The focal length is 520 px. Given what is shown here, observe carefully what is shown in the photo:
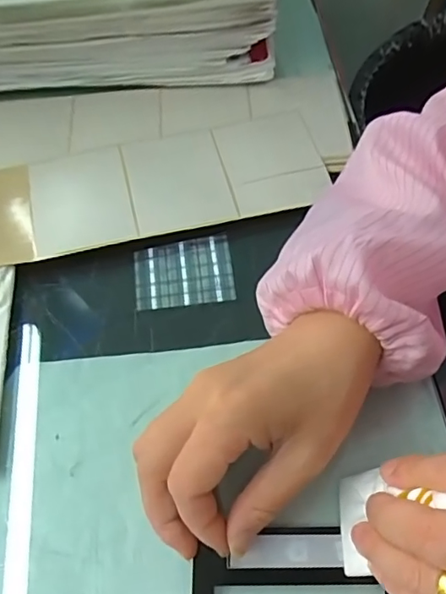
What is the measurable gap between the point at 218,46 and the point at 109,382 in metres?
0.27

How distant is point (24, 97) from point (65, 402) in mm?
270

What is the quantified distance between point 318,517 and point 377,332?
0.324 ft

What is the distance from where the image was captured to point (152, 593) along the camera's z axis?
0.746 feet

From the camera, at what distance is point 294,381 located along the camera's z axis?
0.714ft

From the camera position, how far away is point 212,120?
16.66 inches

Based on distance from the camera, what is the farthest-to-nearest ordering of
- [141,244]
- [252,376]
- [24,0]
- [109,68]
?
1. [109,68]
2. [24,0]
3. [141,244]
4. [252,376]

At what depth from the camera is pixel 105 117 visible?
0.43m

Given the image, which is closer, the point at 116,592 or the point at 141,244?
the point at 116,592

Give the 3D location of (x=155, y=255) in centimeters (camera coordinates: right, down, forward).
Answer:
(-4.3, -2.1, 34.6)

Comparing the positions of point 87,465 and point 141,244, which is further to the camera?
point 141,244

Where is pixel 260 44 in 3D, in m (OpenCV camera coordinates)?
(0.029, -0.179, 0.439)

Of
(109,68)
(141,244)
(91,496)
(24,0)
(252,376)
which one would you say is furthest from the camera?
(109,68)

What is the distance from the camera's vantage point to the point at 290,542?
0.760ft

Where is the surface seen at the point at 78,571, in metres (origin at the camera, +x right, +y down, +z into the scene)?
(-0.073, 0.139, 0.238)

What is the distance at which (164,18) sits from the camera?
0.41 meters

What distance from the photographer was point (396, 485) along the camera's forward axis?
21.8 cm

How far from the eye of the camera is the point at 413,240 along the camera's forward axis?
0.823 ft

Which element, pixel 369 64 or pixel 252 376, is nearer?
pixel 252 376

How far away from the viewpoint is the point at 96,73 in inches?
17.48

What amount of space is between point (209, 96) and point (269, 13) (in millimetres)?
67

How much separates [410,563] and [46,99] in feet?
1.40

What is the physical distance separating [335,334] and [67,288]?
7.24 inches
